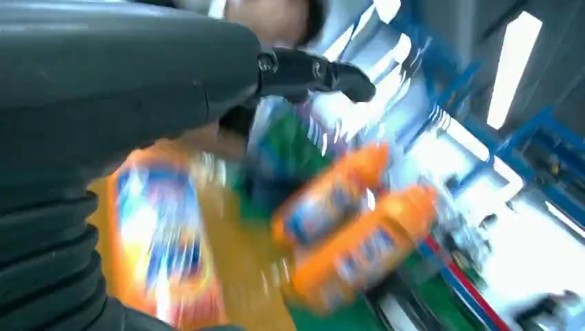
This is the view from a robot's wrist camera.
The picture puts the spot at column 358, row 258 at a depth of 486 mm.
